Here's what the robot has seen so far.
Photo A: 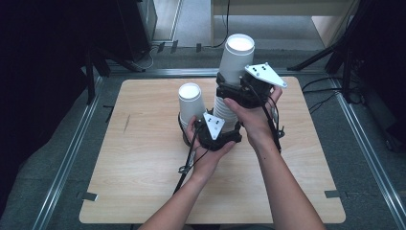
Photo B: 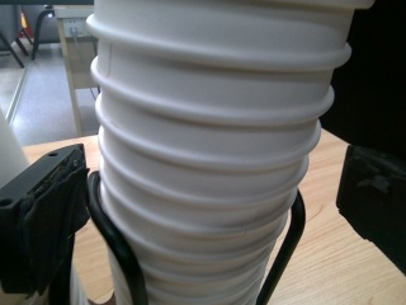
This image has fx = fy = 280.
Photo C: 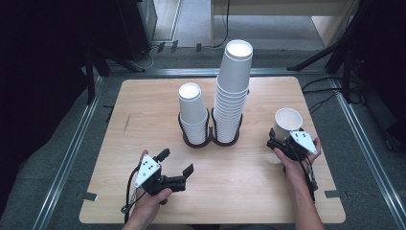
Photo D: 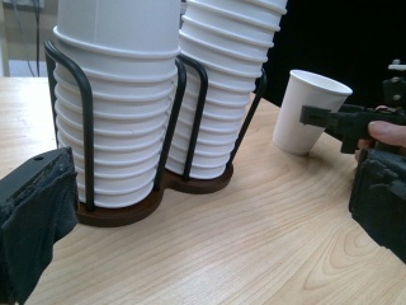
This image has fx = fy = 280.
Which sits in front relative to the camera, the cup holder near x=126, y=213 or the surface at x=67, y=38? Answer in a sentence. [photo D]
Of the cup holder near x=126, y=213 and the surface at x=67, y=38, nearest the camera position is the surface at x=67, y=38.
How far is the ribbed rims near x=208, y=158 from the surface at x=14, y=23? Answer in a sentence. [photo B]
The direct distance between the ribbed rims near x=208, y=158 and the surface at x=14, y=23 works out to 351.9 centimetres.
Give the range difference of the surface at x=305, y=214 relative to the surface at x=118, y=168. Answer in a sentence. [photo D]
The distance from the camera to the surface at x=305, y=214 minus the distance to the surface at x=118, y=168 comes out to 10.6 centimetres.
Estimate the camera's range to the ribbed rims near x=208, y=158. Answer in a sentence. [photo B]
The range from the camera to the ribbed rims near x=208, y=158 is 7.8 centimetres.
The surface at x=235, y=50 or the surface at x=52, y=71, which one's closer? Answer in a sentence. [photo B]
Comparing the surface at x=52, y=71 with the surface at x=235, y=50, the nearer to the camera is the surface at x=235, y=50.
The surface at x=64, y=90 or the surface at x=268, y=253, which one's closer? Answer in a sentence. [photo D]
In the comparison between the surface at x=268, y=253 and the surface at x=64, y=90, the closer to the camera is the surface at x=64, y=90.
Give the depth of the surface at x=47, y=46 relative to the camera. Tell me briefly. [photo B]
The depth at the surface at x=47, y=46 is 338.9 centimetres.
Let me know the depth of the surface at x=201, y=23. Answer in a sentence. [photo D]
The z-distance from the camera to the surface at x=201, y=23 is 22.5 centimetres.
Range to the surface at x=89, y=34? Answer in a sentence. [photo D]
From where the picture was taken, the surface at x=89, y=34 is about 15.6 centimetres away.
